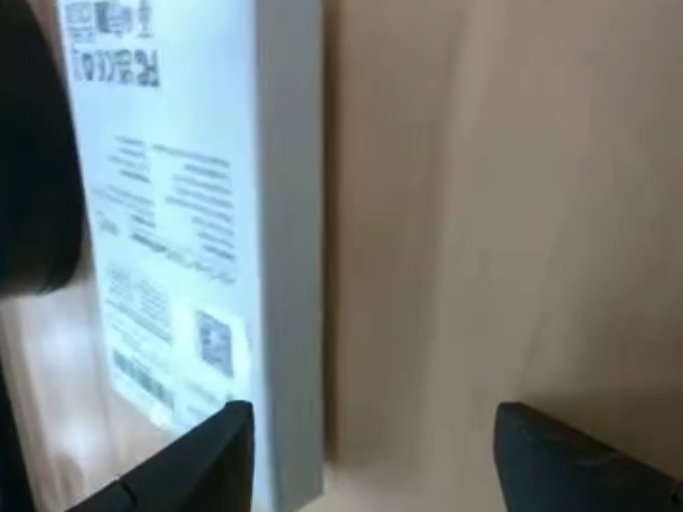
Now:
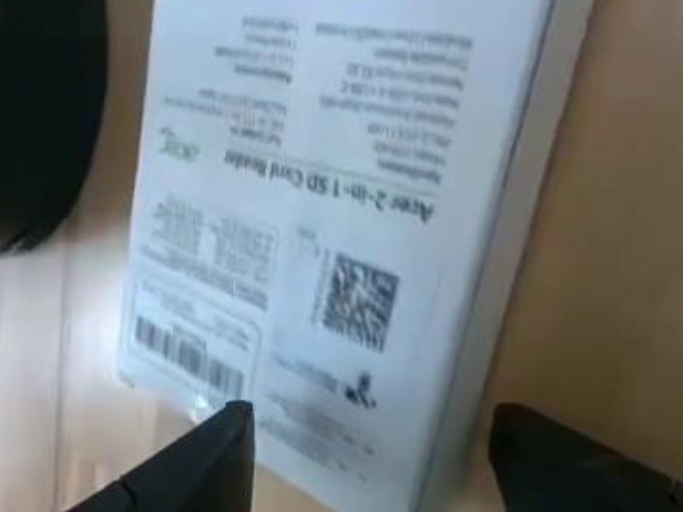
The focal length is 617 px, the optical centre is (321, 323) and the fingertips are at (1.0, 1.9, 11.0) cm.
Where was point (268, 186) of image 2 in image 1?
[156, 258]
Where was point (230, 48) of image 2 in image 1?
[116, 157]
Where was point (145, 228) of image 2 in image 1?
[104, 284]
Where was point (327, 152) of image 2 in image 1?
[177, 236]
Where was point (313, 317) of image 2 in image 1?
[196, 353]
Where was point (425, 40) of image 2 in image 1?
[206, 160]
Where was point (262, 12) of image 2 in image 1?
[125, 133]
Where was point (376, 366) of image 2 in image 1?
[233, 388]
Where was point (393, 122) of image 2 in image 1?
[204, 217]
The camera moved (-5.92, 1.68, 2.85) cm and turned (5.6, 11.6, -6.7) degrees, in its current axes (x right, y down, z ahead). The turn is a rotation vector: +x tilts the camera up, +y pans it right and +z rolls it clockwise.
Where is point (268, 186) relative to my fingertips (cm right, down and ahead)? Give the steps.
Same point in image 1: (156, 258)
Lens distortion: small
Without the rotation = (156, 258) rotated by (-5.6, -11.6, 6.7) degrees = (21, 288)
Disparity in x = 21 - 268 = -247 px
Pixels from centre = 21 - 321 = -300 px
Depth = (focal length × move right - pixels from centre × move ahead) / disparity = (617 × (-5.92) - (-300) × 2.85) / (-247) = (-3652.64 - (-855)) / (-247) = -2797.64 / (-247) = 11.3 cm
Right of the camera = (x - centre x) × depth / focal length = (268 - 321) × 11.3 / 617 = -1.0 cm
Down from the camera = (y - centre y) × depth / focal length = (186 - 323) × 11.3 / 617 = -2.5 cm
Offset = (right, down, depth) - fingertips = (-1.0, -2.5, 11.3) - (1.0, 1.9, 11.0) = (-2.0, -4.4, 0.3) cm
Between the fingers? no
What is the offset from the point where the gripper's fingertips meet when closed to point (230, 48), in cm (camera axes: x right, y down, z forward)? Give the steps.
Same point in image 1: (116, 157)
Lens distortion: small
Without the rotation = (116, 157) rotated by (-5.6, -11.6, 6.7) degrees = (-8, 177)
Disparity in x = -8 - 230 = -238 px
Pixels from centre = -8 - 321 = -329 px
Depth = (focal length × move right - pixels from centre × move ahead) / disparity = (617 × (-5.92) - (-329) × 2.85) / (-238) = (-3652.64 - (-937.65)) / (-238) = -2714.99 / (-238) = 11.4 cm
Right of the camera = (x - centre x) × depth / focal length = (230 - 321) × 11.4 / 617 = -1.7 cm
Down from the camera = (y - centre y) × depth / focal length = (48 - 323) × 11.4 / 617 = -5.1 cm
Offset = (right, down, depth) - fingertips = (-1.7, -5.1, 11.4) - (1.0, 1.9, 11.0) = (-2.7, -7.0, 0.4) cm
Between the fingers? no
